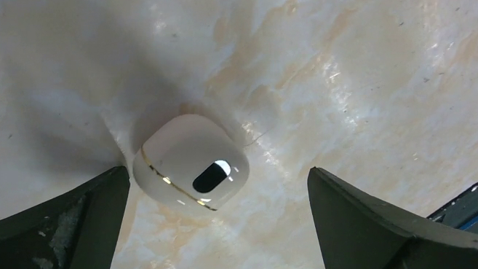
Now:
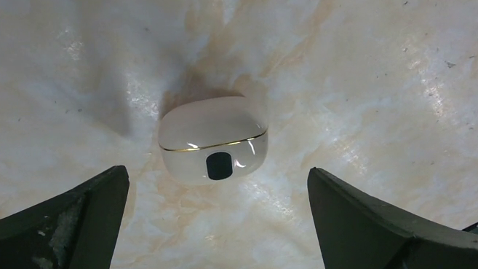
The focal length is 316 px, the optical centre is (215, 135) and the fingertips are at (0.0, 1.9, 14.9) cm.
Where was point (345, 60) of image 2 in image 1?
[349, 73]
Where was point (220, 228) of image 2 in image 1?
[216, 244]
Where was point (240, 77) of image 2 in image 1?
[258, 88]
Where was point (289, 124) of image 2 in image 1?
[294, 134]
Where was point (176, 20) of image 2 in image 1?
[206, 27]
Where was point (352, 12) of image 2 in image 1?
[361, 30]
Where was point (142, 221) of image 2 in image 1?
[136, 246]
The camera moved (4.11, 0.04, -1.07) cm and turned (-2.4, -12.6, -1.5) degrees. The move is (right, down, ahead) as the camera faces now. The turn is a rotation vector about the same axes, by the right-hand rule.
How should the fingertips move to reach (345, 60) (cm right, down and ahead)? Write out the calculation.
In image 1: (349, 73)
Lens distortion: small
Without the rotation = (349, 73) rotated by (2.4, 12.6, 1.5) degrees = (445, 55)
Parallax in x = 445 - 345 = 100 px
Pixels from centre = 445 - 215 = 230 px
Depth = (focal length · move right - pixels from centre · move ahead) / parallax = (316 · 4.11 - 230 · (-1.07)) / 100 = (1298.76 - (-246.1)) / 100 = 1544.86 / 100 = 15.4 cm
Right of the camera = (x - centre x) · depth / focal length = (345 - 215) · 15.4 / 316 = 6.3 cm
Down from the camera = (y - centre y) · depth / focal length = (60 - 135) · 15.4 / 316 = -3.7 cm
Offset = (right, down, depth) - fingertips = (6.3, -3.7, 15.4) - (0.0, 1.9, 14.9) = (6.3, -5.6, 0.5) cm
Between the fingers? no
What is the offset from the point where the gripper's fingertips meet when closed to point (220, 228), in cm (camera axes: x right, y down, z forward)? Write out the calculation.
In image 1: (216, 244)
Lens distortion: small
Without the rotation = (216, 244) rotated by (2.4, 12.6, 1.5) degrees = (283, 233)
Parallax in x = 283 - 220 = 63 px
Pixels from centre = 283 - 215 = 68 px
Depth = (focal length · move right - pixels from centre · move ahead) / parallax = (316 · 4.11 - 68 · (-1.07)) / 63 = (1298.76 - (-72.76)) / 63 = 1371.52 / 63 = 21.8 cm
Right of the camera = (x - centre x) · depth / focal length = (220 - 215) · 21.8 / 316 = 0.3 cm
Down from the camera = (y - centre y) · depth / focal length = (228 - 135) · 21.8 / 316 = 6.4 cm
Offset = (right, down, depth) - fingertips = (0.3, 6.4, 21.8) - (0.0, 1.9, 14.9) = (0.3, 4.5, 6.9) cm
Between the fingers? no
